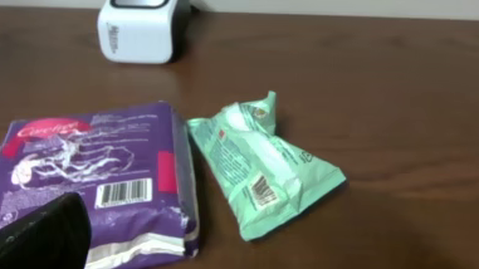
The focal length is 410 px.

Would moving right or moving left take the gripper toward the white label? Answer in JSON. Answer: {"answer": "left"}
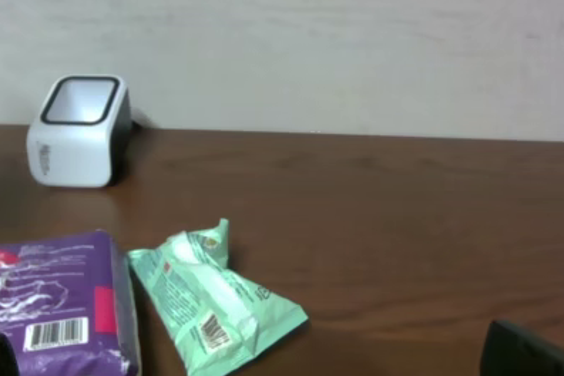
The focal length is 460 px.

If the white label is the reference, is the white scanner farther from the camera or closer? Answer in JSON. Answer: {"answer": "farther"}
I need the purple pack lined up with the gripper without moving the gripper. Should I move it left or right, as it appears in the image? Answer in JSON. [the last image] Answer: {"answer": "right"}
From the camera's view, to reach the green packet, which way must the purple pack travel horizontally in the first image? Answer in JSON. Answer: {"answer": "right"}
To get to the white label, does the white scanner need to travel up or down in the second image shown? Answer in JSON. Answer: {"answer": "down"}
